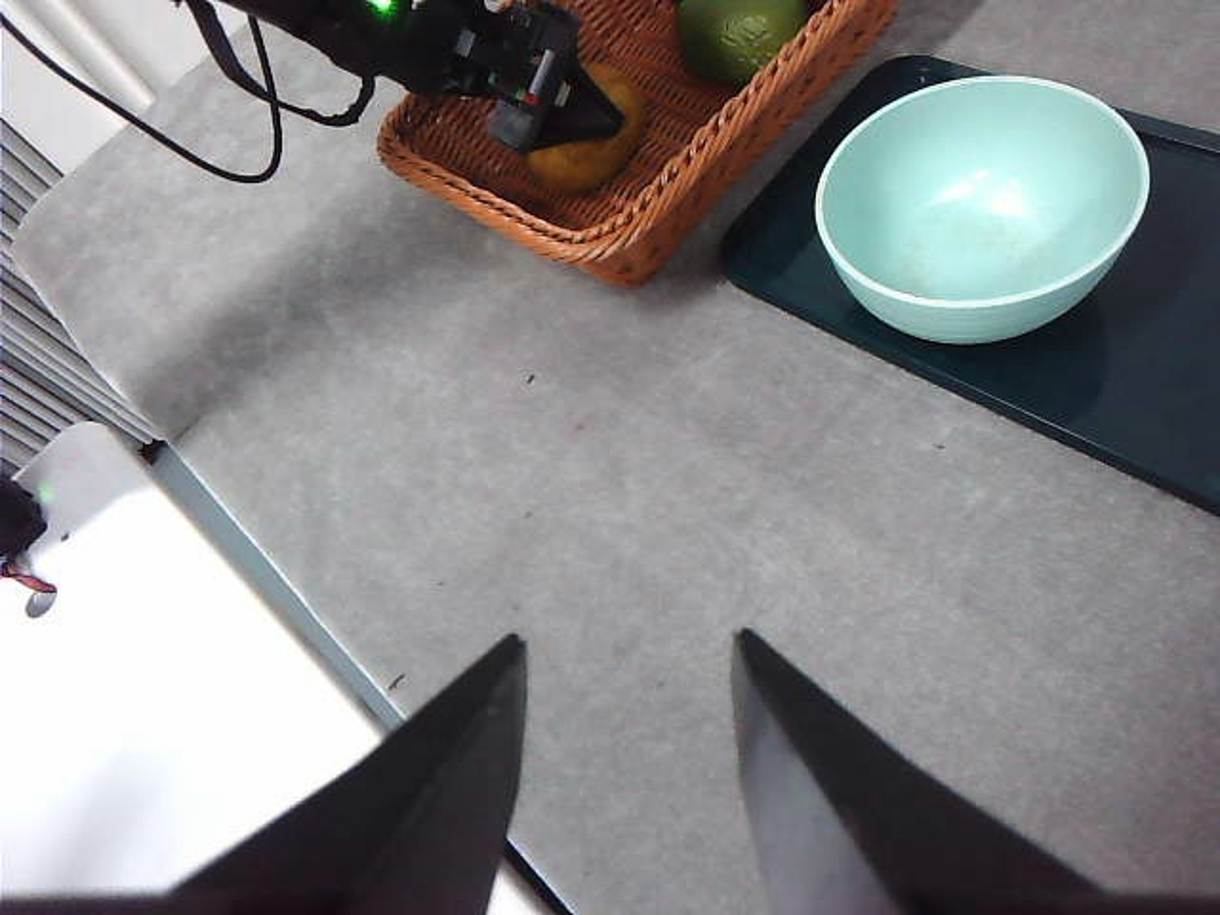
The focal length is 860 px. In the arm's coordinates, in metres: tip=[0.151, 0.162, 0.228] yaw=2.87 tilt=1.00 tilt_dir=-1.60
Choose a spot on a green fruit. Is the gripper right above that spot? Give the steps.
Green fruit: pixel (731, 37)
Going straight down, the gripper lands at: (836, 874)
Error right in the image ~ 0.004 m
Error up in the image ~ 0.369 m
Image right, in the arm's axes = (cos(yaw), sin(yaw)) = (cos(2.87), sin(2.87)) = (-0.963, 0.268)
Image up, in the arm's axes = (-sin(yaw), cos(yaw)) = (-0.268, -0.963)
Move = error right * image right + error up * image up = 0.004 * (-0.963, 0.268) + 0.369 * (-0.268, -0.963) = (-0.103, -0.354) m
Goal = tip + move = (0.151, 0.162) + (-0.103, -0.354) = (0.048, -0.192) m
Length of the move = sqrt((-0.103)**2 + (-0.354)**2) = 0.369 m
Lined up (within 0.02 m)? 0.369 >= 0.02, so no
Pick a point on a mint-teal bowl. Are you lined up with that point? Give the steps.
Mint-teal bowl: pixel (976, 208)
Going straight down, the gripper lands at: (836, 874)
Error right in the image ~ 0.097 m
Error up in the image ~ 0.262 m
Image right, in the arm's axes = (cos(yaw), sin(yaw)) = (cos(2.87), sin(2.87)) = (-0.963, 0.268)
Image up, in the arm's axes = (-sin(yaw), cos(yaw)) = (-0.268, -0.963)
Move = error right * image right + error up * image up = 0.097 * (-0.963, 0.268) + 0.262 * (-0.268, -0.963) = (-0.164, -0.226) m
Goal = tip + move = (0.151, 0.162) + (-0.164, -0.226) = (-0.013, -0.064) m
Length of the move = sqrt((-0.164)**2 + (-0.226)**2) = 0.279 m
Lined up (within 0.02 m)? 0.279 >= 0.02, so no
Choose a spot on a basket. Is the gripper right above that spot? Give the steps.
Basket: pixel (620, 229)
Going straight down, the gripper lands at: (836, 874)
Error right in the image ~ -0.052 m
Error up in the image ~ 0.248 m
Image right, in the arm's axes = (cos(yaw), sin(yaw)) = (cos(2.87), sin(2.87)) = (-0.963, 0.268)
Image up, in the arm's axes = (-sin(yaw), cos(yaw)) = (-0.268, -0.963)
Move = error right * image right + error up * image up = -0.052 * (-0.963, 0.268) + 0.248 * (-0.268, -0.963) = (-0.016, -0.253) m
Goal = tip + move = (0.151, 0.162) + (-0.016, -0.253) = (0.135, -0.091) m
Length of the move = sqrt((-0.016)**2 + (-0.253)**2) = 0.254 m
Lined up (within 0.02 m)? 0.254 >= 0.02, so no
